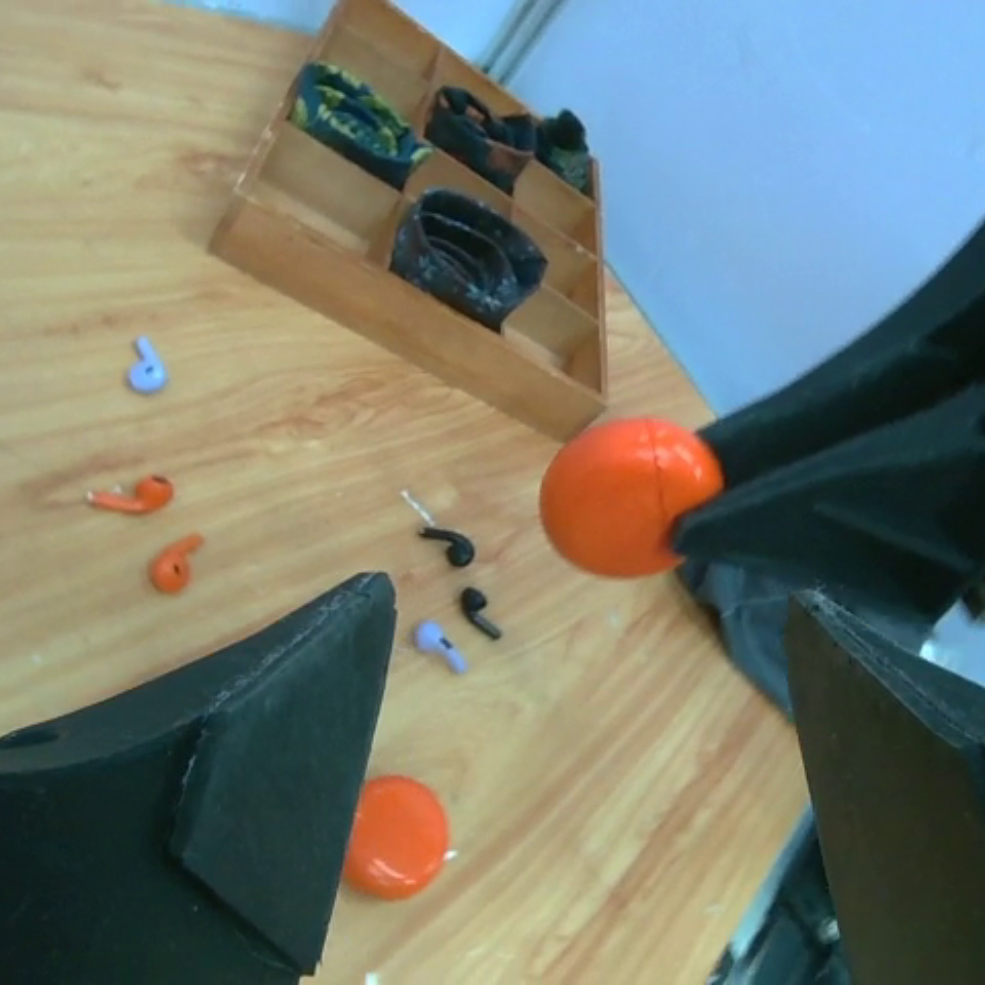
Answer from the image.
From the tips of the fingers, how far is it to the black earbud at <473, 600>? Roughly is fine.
approx. 12 inches

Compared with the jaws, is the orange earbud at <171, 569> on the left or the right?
left

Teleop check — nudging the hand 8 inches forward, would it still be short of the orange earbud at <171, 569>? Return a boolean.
false

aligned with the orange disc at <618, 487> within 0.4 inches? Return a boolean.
false

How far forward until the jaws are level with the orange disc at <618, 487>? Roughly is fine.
approx. 2 inches

